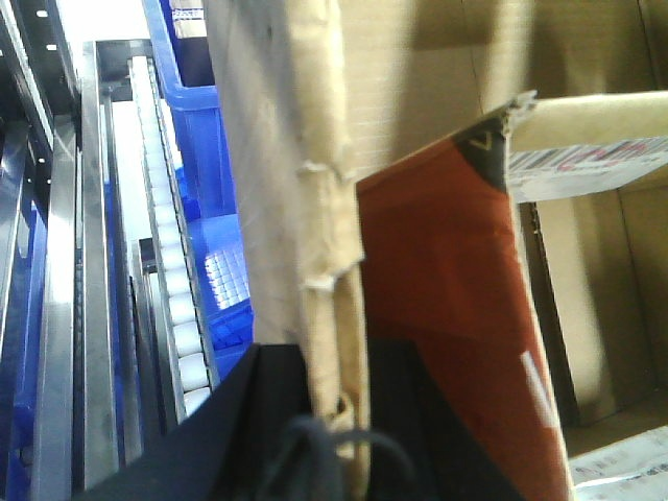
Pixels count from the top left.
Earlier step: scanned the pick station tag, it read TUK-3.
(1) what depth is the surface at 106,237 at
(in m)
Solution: Approx. 0.524 meters
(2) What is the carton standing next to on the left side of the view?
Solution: metal rails and white rollers
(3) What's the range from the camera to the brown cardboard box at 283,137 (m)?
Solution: Approx. 0.097 meters
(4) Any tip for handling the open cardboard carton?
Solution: Avoid squeezing its thin walls hard, since they can bend or crush.
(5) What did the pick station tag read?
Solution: TUK-3
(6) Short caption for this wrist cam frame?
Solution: Open carton beside a roller conveyor
